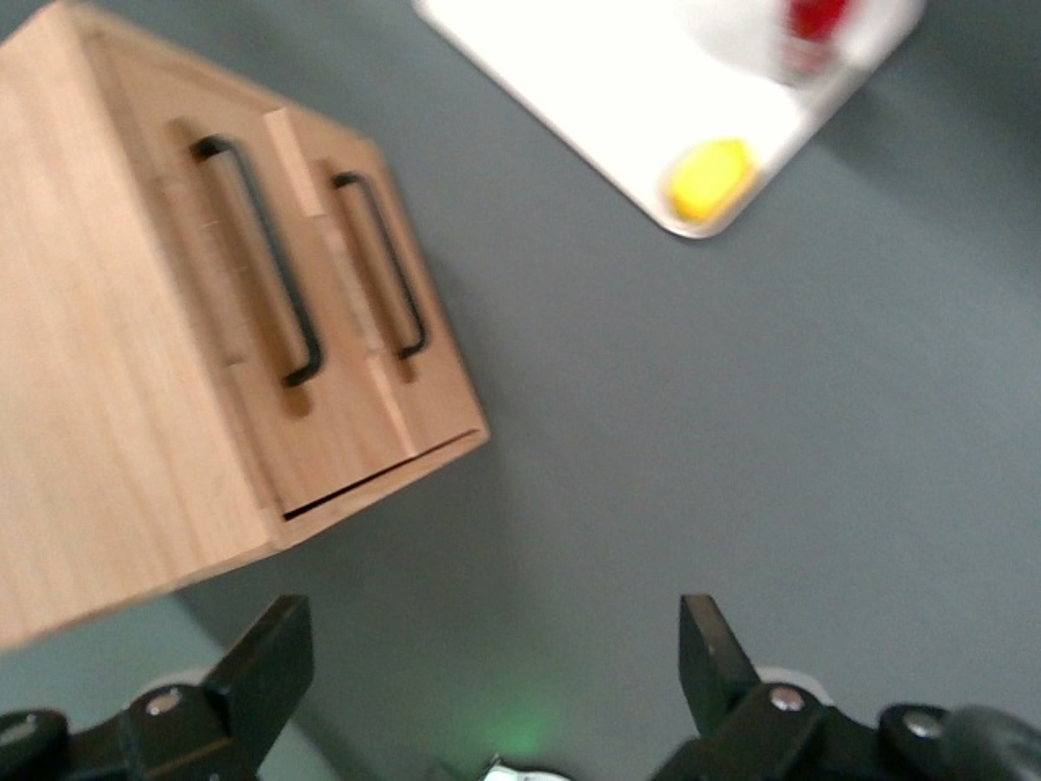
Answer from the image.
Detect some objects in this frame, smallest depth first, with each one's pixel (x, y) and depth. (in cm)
wooden cabinet: [225, 339]; 37.1 cm
yellow block: [714, 174]; 53.7 cm
white tray: [631, 87]; 58.2 cm

